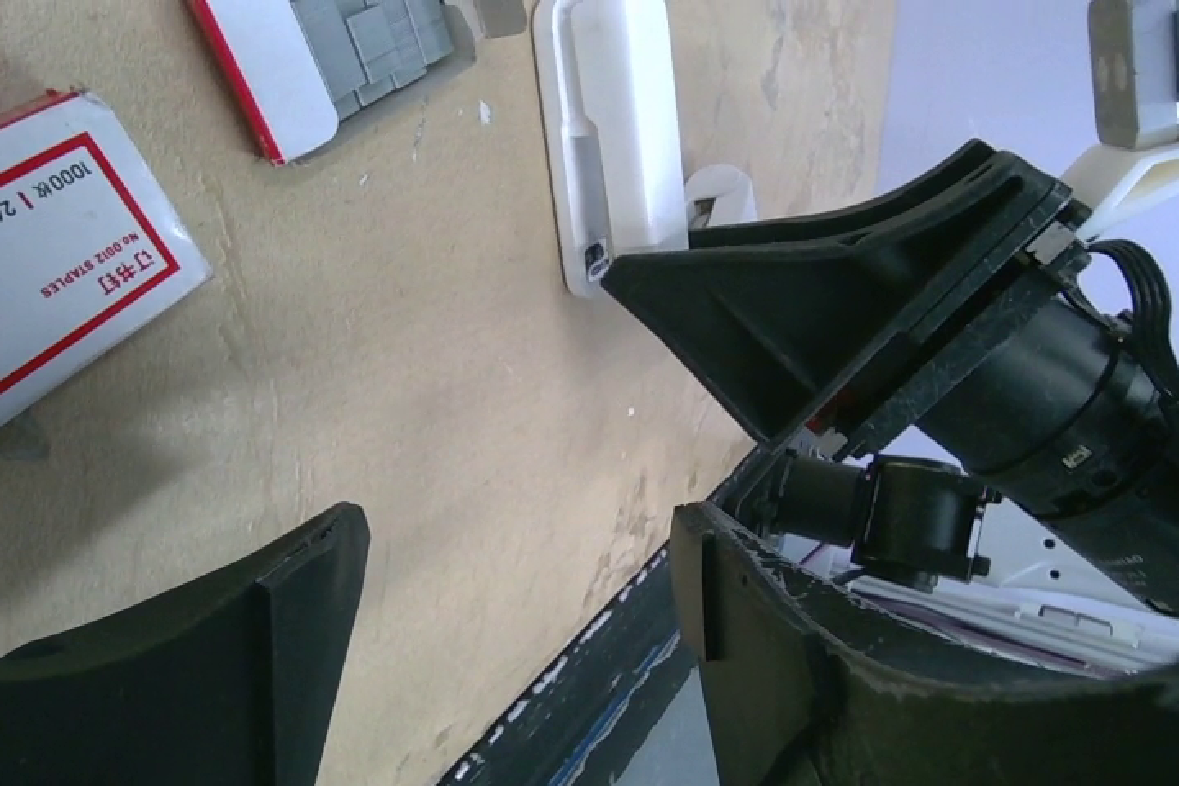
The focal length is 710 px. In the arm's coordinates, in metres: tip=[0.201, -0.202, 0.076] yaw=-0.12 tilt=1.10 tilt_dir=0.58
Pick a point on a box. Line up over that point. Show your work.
Box: at (30, 254)
Going straight down, the gripper lands at: (314, 461)
Gap right in the image ≈ -0.065 m
Gap up in the image ≈ 0.054 m
Image right, in the arm's axes = (cos(yaw), sin(yaw)) = (cos(-0.12), sin(-0.12)) = (0.993, -0.120)
Image up, in the arm's axes = (-sin(yaw), cos(yaw)) = (0.120, 0.993)
Move = gap right × image right + gap up × image up = -0.065 × (0.993, -0.120) + 0.054 × (0.120, 0.993) = (-0.058, 0.061) m
New position = tip + move = (0.201, -0.202) + (-0.058, 0.061) = (0.143, -0.141) m
Length of the move = √((-0.058)² + 0.061²) = 0.084 m
Lined up to begin with (within 0.02 m)? 0.084 ≥ 0.02, so no
